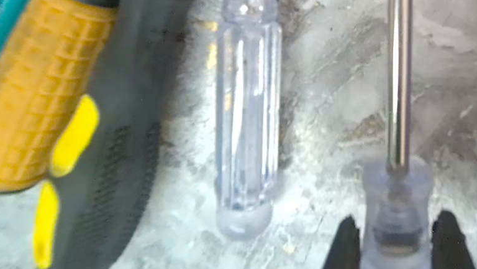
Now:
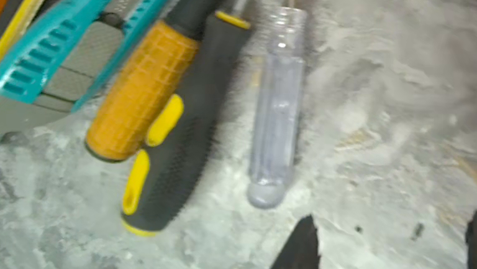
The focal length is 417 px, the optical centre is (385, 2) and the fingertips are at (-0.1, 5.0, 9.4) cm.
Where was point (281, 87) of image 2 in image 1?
[248, 69]
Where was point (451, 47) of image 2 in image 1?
out of view
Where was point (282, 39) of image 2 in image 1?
out of view
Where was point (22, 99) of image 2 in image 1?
out of view
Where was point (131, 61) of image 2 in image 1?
[9, 50]
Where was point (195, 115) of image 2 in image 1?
[121, 124]
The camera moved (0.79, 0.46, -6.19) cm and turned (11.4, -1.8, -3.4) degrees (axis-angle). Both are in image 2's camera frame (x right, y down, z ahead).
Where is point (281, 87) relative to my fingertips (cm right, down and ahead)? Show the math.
Match in image 1: (248, 69)
Lens distortion: small
Corrected for the turn = (248, 69) rotated by (-11.4, 1.8, 3.4) degrees = (249, 148)
Shift in y = 148 - 87 = 61 px
Pixels from centre = 148 - 2 = 146 px
Depth = (focal length · move down - pixels from centre · move ahead) / shift = (417 · 0.46 - 146 · (-6.19)) / 61 = (191.82 - (-903.74)) / 61 = 1095.56 / 61 = 18.0 cm
Right of the camera ≈ -4.5 cm
Down from the camera ≈ 3.4 cm
Offset = (right, down, depth) - fingertips = (-4.5, 3.4, 18.0) - (-0.1, 5.0, 9.4) = (-4.4, -1.6, 8.6) cm
Between the fingers? no
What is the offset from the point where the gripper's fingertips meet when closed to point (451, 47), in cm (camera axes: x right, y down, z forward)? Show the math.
Match in image 1: out of view, so can't triangulate
Depth ≈ 17.3 cm
Right of the camera ≈ 2.8 cm
Down from the camera ≈ 1.7 cm
Offset = (right, down, depth) - fingertips = (2.8, 1.7, 17.3) - (-0.1, 5.0, 9.4) = (2.9, -3.3, 7.9) cm
Between the fingers? no
